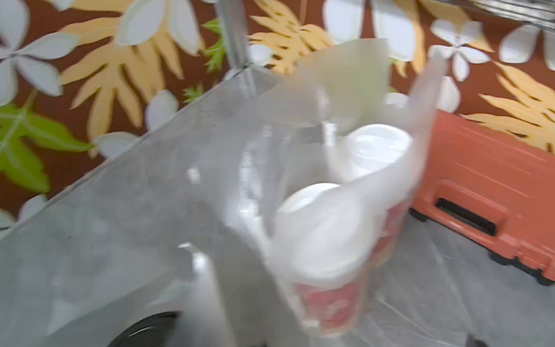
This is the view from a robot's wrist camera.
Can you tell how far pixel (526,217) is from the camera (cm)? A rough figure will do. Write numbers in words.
Forty-one centimetres.
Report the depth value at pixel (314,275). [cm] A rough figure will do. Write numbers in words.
Twenty-nine centimetres.
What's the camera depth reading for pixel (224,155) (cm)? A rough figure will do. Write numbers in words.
Twenty-nine centimetres.
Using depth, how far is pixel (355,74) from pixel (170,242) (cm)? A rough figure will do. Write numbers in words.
Thirty-six centimetres.
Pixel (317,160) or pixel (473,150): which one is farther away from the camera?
Pixel (473,150).
